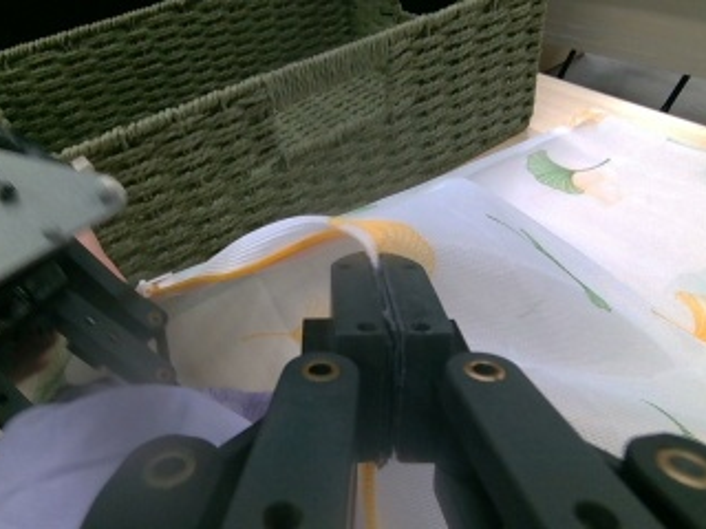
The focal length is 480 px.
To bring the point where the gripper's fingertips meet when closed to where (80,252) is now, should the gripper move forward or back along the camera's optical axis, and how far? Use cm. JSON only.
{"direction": "forward", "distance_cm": 4.9}

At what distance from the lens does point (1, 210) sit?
0.361 ft

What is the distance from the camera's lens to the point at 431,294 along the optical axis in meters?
0.093

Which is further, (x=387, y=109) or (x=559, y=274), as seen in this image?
(x=387, y=109)

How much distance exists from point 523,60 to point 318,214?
198 mm

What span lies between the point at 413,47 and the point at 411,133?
2.24 inches

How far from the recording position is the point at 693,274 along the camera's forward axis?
27.7 cm

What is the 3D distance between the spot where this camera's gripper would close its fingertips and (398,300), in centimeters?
2.3

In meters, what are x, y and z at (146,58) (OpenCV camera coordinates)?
(-0.195, -0.195, 0.442)

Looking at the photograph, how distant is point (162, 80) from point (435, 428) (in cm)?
47.7

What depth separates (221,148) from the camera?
0.865ft

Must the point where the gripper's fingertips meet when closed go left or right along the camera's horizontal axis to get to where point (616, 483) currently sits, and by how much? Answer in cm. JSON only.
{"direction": "right", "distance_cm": 2.4}

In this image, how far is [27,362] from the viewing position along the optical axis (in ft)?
0.510

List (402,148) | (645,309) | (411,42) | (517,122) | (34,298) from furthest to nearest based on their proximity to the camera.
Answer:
(517,122) > (402,148) > (411,42) > (645,309) > (34,298)

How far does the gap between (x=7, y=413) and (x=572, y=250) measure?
292 mm

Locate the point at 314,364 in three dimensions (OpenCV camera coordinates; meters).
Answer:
(-0.006, 0.015, 0.072)

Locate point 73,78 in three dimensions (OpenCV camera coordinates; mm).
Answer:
(-251, -168, 417)

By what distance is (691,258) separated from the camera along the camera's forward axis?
286mm

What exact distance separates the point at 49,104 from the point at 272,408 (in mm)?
470

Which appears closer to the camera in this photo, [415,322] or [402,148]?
[415,322]

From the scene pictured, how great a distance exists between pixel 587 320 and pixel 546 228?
8.1 centimetres

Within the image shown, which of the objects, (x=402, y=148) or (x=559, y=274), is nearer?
(x=559, y=274)

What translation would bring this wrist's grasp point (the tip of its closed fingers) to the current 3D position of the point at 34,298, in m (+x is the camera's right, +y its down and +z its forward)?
(-0.106, 0.005, 0.036)

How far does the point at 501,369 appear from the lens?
0.072 metres

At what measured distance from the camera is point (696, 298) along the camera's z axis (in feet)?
0.871

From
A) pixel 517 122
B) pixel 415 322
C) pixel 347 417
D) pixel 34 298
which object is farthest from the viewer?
pixel 517 122

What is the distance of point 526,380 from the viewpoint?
6.9 cm
